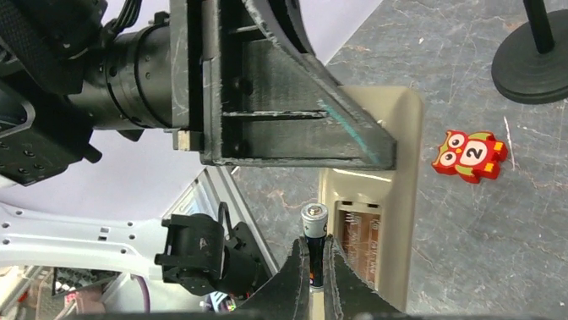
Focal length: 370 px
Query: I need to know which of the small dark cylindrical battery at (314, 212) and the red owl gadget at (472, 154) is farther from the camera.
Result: the red owl gadget
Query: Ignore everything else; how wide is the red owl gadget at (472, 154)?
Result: 6.7cm
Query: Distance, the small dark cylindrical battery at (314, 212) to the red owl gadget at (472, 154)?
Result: 30.9cm
